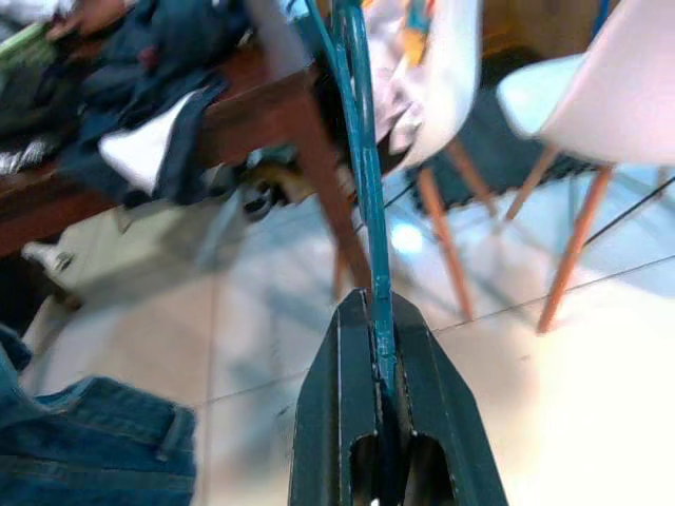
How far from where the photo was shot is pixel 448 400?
0.070 m

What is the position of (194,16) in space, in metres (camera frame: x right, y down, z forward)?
(-0.161, -0.260, 0.477)

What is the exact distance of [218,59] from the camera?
0.507 meters

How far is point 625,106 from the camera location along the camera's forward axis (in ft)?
1.783

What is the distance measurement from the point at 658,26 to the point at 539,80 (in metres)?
0.380

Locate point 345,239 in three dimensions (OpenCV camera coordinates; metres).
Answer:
(0.011, -0.012, 0.622)

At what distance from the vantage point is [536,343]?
0.921m

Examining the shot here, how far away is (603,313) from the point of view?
925 millimetres

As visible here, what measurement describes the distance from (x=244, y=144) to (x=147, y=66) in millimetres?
135

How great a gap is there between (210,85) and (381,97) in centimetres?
26.3

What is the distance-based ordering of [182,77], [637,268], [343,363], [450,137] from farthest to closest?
[637,268] → [450,137] → [182,77] → [343,363]

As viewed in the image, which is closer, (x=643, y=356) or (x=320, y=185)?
(x=320, y=185)

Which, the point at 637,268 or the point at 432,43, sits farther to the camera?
the point at 637,268

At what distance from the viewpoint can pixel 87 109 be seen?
0.488 meters

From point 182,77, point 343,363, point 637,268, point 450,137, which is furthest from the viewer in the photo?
point 637,268

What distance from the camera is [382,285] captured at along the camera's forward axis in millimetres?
87

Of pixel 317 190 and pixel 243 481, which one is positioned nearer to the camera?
pixel 317 190

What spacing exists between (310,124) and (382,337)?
0.429 m

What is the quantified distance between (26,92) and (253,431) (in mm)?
773

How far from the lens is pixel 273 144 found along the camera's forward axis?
0.485 m

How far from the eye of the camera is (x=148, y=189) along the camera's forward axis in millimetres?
448

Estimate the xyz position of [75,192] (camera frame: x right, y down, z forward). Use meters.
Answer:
(-0.289, -0.061, 0.469)

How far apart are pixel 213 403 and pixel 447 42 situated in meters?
0.923
